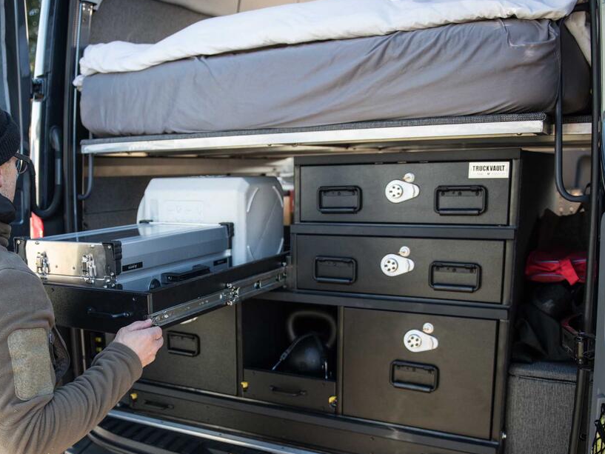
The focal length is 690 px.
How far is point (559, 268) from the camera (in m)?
2.42
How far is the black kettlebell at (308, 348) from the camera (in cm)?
268.9
